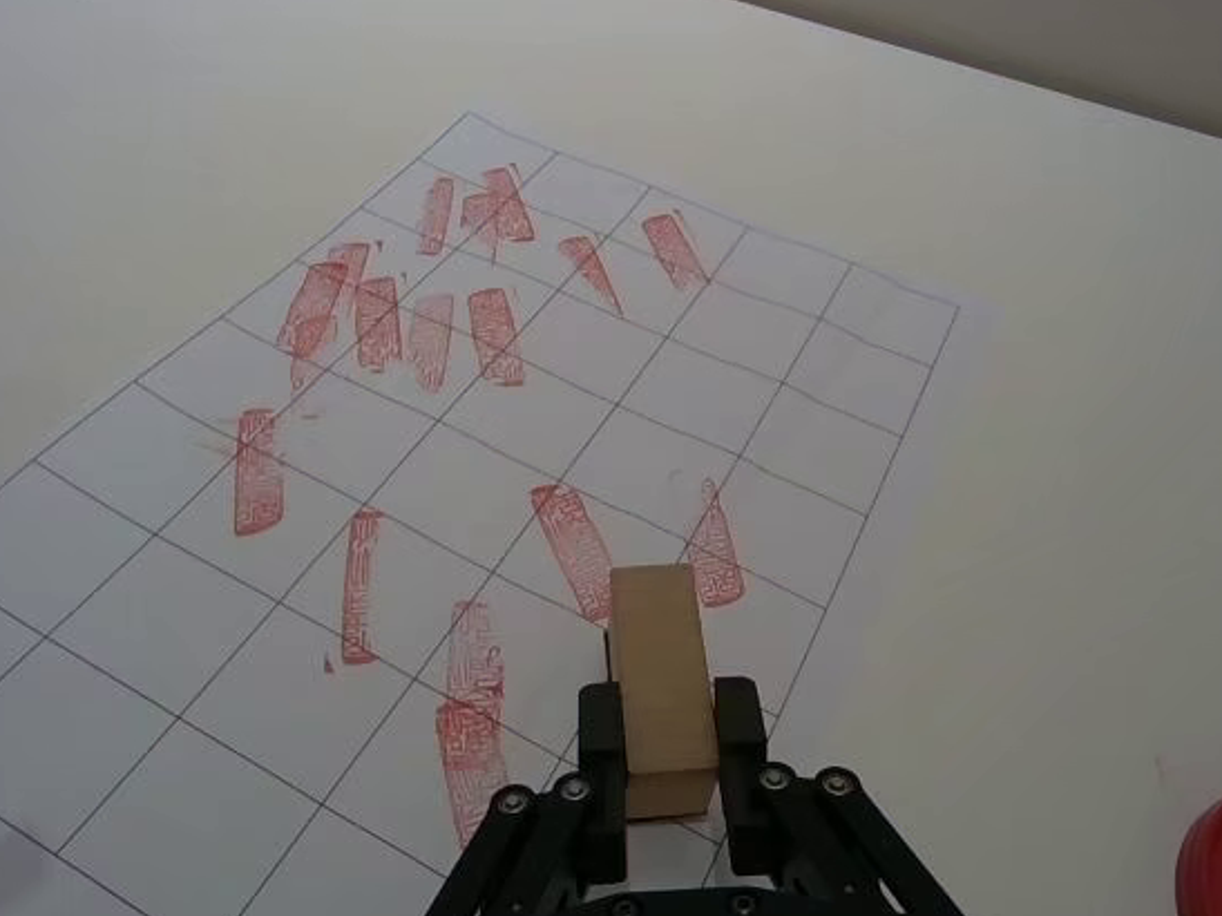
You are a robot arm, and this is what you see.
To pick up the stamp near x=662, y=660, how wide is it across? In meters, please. 0.017
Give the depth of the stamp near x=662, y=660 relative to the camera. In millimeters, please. 167
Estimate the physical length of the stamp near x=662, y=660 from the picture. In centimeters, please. 4.8
